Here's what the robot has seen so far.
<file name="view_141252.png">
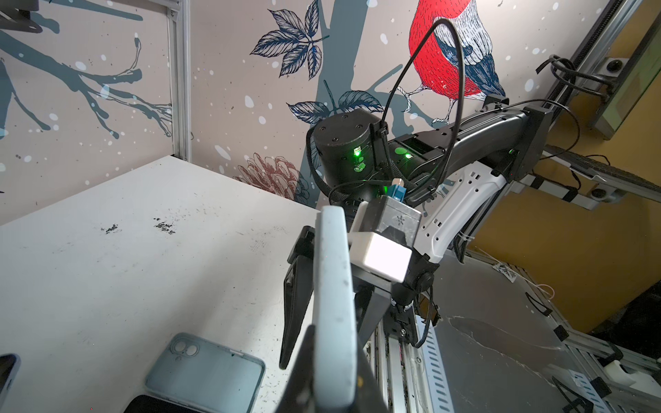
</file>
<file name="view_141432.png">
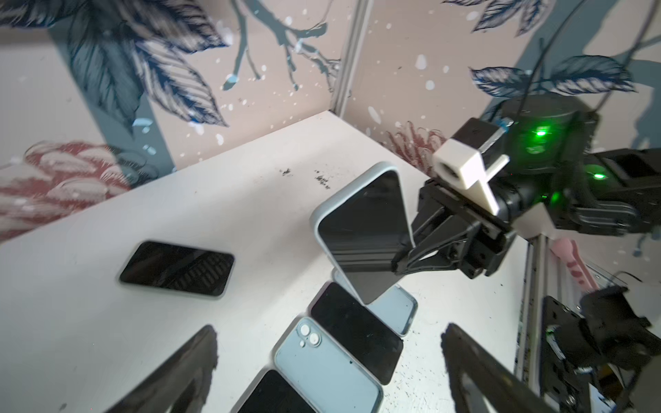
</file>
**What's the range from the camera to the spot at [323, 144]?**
around 687 mm

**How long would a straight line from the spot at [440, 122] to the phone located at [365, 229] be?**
around 618 mm

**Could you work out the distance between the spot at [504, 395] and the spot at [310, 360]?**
around 321 mm

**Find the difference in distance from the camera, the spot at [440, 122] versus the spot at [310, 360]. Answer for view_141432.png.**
around 341 mm

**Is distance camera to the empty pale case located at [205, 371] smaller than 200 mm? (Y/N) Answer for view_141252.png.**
N

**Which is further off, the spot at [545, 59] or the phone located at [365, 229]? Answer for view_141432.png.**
the spot at [545, 59]

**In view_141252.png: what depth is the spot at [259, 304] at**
around 449 mm

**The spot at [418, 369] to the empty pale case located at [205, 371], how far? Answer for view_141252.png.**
around 370 mm

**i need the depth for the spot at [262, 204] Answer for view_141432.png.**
around 493 mm

